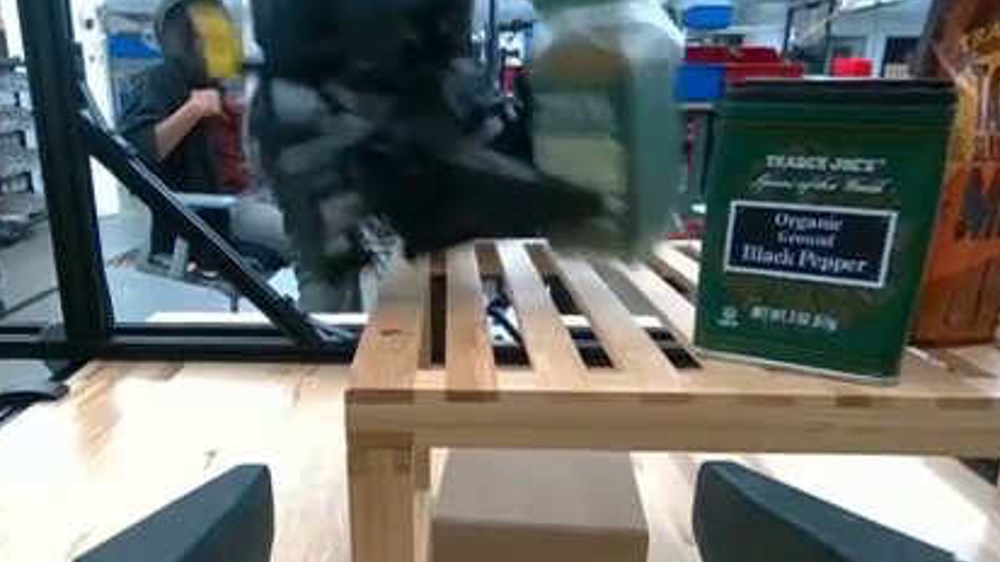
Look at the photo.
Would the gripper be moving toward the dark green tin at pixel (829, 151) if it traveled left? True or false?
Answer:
False.
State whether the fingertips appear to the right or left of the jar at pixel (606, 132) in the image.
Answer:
left
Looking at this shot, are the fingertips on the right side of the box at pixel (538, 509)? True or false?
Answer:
False.
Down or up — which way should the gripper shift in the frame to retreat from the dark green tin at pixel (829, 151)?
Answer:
down
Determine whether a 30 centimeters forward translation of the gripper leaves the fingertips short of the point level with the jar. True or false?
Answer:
False.
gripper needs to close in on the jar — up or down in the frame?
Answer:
up
